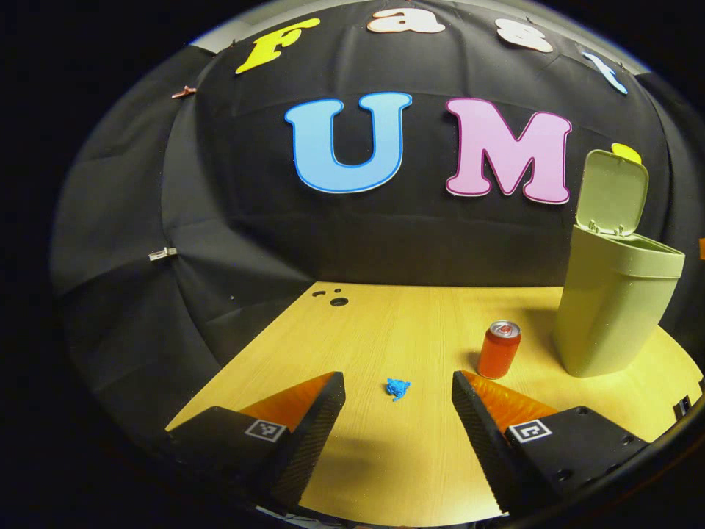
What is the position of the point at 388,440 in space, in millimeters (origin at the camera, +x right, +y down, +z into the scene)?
(36, 286, 246)

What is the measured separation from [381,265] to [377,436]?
520mm

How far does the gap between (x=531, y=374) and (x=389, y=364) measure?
0.28m

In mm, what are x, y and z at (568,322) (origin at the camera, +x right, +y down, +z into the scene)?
(422, 131, 307)

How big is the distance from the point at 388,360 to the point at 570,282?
41.8cm

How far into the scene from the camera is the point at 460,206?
53.5cm

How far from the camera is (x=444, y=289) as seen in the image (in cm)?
68.0

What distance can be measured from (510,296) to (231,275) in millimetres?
903

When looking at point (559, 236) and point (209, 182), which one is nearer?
point (559, 236)

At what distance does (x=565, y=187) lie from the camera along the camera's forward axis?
0.40m

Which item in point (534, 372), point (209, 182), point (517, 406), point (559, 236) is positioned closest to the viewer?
point (517, 406)

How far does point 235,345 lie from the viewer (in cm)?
73.9

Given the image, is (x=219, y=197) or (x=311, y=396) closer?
(x=311, y=396)

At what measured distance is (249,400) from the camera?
33.4 cm

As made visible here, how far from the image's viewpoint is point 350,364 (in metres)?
0.42

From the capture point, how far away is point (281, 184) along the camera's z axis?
0.62 metres

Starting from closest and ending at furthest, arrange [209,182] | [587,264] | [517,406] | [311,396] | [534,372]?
[517,406] < [311,396] < [587,264] < [534,372] < [209,182]

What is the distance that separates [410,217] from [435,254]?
14.2 cm

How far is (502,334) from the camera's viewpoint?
297mm

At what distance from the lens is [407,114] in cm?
45.6

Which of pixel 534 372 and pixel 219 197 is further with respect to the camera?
pixel 219 197

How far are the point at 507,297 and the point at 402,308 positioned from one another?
32.5 cm

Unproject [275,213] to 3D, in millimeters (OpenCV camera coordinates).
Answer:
(-240, -174, 676)
